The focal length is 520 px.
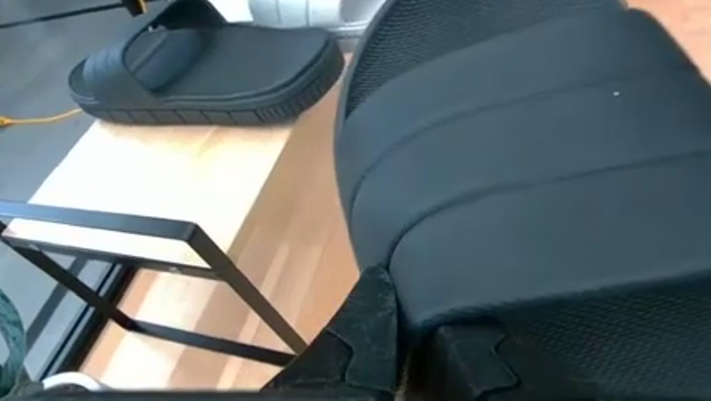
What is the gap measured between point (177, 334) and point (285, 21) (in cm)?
27.7

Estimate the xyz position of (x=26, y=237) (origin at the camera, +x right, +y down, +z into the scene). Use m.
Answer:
(-0.223, 0.025, 0.344)

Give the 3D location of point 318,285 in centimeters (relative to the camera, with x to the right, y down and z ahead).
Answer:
(-3.1, 7.2, 43.5)

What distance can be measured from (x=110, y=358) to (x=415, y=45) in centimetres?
44.2

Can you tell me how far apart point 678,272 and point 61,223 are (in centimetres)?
31.3

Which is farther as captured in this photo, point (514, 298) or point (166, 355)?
point (166, 355)

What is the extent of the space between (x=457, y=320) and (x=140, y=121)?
36.6 centimetres

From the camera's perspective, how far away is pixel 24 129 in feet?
8.190

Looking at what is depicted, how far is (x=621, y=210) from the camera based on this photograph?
0.286 feet

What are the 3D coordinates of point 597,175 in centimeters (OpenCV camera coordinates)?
(4.3, -0.4, 9.2)

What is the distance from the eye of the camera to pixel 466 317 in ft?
0.260

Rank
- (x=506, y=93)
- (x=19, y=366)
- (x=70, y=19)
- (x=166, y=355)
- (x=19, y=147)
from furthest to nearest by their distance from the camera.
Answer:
(x=70, y=19)
(x=19, y=147)
(x=166, y=355)
(x=19, y=366)
(x=506, y=93)

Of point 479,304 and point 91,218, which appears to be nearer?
point 479,304

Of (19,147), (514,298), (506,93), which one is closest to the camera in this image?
(514,298)

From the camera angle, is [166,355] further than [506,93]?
Yes

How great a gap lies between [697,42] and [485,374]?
1.787ft

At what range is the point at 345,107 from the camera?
0.123 metres

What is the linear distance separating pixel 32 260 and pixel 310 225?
0.225 metres

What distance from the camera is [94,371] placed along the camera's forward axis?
45.0 cm

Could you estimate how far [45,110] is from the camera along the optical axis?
2535 mm

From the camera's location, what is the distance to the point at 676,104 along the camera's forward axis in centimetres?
9.5

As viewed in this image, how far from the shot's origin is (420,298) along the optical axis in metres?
0.088

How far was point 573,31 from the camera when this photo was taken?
0.111m
